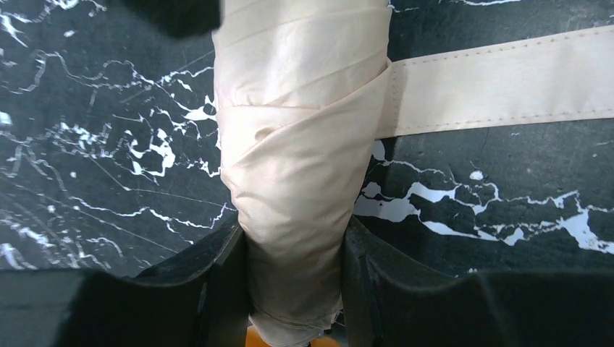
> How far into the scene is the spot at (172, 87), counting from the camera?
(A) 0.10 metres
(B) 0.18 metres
(B)
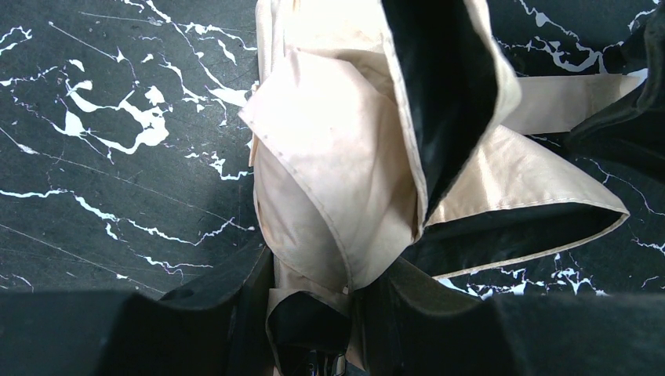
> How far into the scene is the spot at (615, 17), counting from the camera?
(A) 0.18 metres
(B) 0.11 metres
(A)
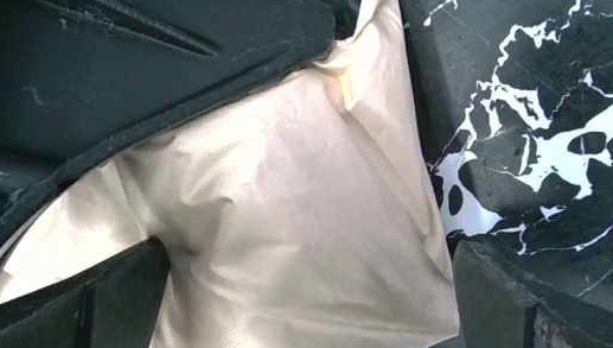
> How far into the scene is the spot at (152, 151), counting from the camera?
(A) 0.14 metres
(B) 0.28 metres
(A)
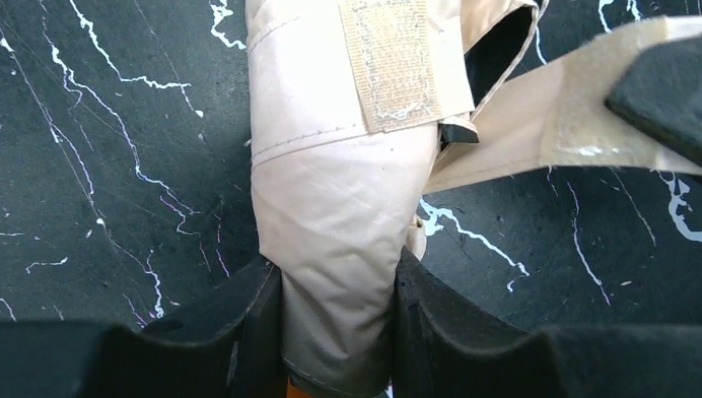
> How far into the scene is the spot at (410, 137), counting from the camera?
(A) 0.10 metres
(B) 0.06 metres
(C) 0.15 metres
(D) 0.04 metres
(A)
